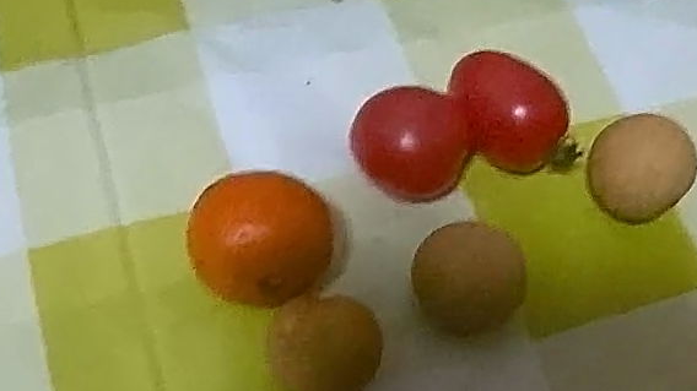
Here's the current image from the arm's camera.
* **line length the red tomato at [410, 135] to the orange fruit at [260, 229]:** 47mm
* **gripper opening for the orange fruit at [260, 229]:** 32mm
